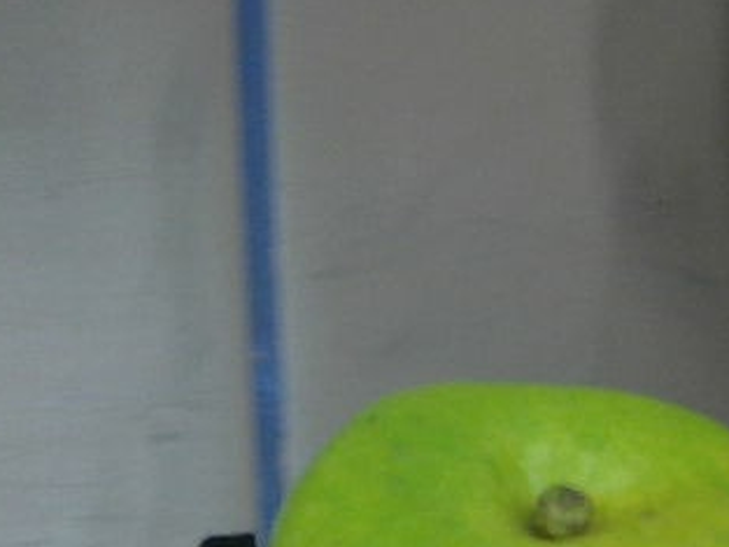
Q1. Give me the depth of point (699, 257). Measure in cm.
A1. 31 cm.

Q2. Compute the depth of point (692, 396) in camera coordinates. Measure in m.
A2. 0.32 m.

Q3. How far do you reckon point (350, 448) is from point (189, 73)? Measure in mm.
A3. 183 mm.

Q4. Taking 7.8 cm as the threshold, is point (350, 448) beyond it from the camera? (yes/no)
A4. Yes.

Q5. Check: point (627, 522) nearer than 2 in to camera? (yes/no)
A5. No.

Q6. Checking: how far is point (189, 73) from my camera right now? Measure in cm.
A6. 31 cm.

